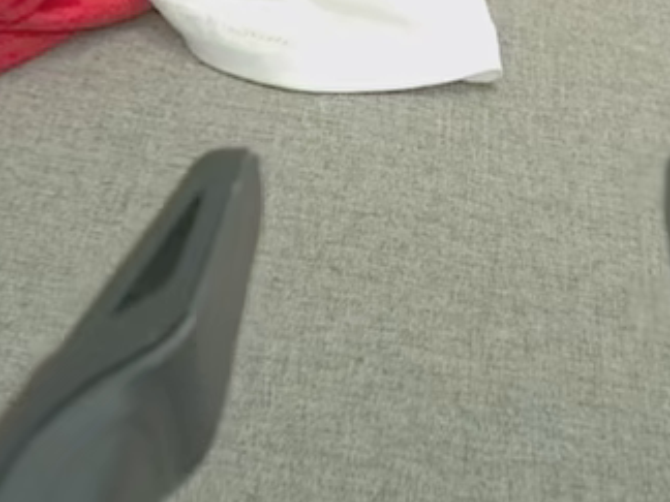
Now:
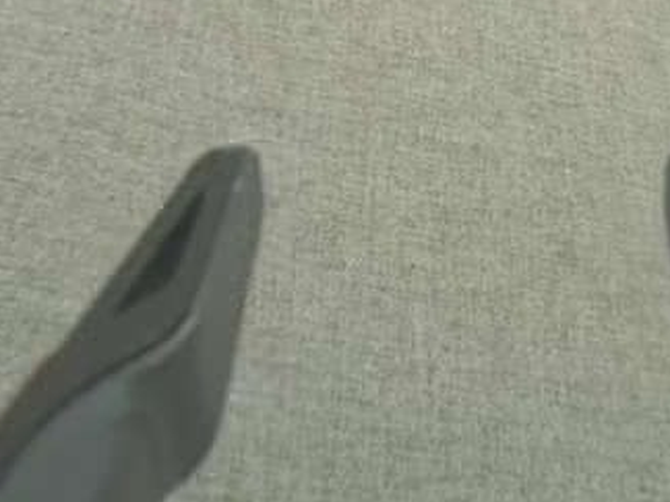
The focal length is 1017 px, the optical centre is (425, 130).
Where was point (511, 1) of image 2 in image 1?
out of view
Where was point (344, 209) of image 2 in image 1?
[630, 283]
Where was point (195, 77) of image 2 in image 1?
[501, 180]
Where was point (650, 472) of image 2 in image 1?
out of view
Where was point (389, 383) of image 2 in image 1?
out of view
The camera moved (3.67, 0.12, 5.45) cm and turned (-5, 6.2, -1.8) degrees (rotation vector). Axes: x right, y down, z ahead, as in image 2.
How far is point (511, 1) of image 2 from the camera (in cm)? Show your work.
In image 1: out of view, so can't triangulate
Estimated depth ≈ 24.2 cm
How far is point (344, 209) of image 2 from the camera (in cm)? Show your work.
In image 1: (630, 283)
Lens distortion: small
Corrected for the turn = (630, 283) rotated by (5, -6.2, 1.8) degrees = (513, 196)
Shift in x = 513 - 344 = 169 px
Pixels from centre = 513 - 425 = 88 px
Depth = (focal length · move right - pixels from centre · move ahead) / shift = (1017 · 3.67 - 88 · 5.45) / 169 = (3732.39 - 479.6) / 169 = 3252.79 / 169 = 19.2 cm
